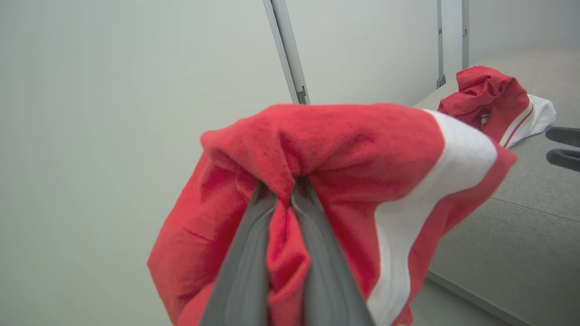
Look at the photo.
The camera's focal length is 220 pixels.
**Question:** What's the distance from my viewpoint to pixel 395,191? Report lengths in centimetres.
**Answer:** about 9.0 centimetres

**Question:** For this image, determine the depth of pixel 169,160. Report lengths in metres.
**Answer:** about 0.517 metres

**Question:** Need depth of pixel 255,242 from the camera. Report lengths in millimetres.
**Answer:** about 65 millimetres

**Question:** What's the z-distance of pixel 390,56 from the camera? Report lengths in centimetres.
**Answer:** about 102.0 centimetres

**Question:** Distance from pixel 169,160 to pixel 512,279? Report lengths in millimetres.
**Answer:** about 686 millimetres

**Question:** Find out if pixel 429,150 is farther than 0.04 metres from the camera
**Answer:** yes

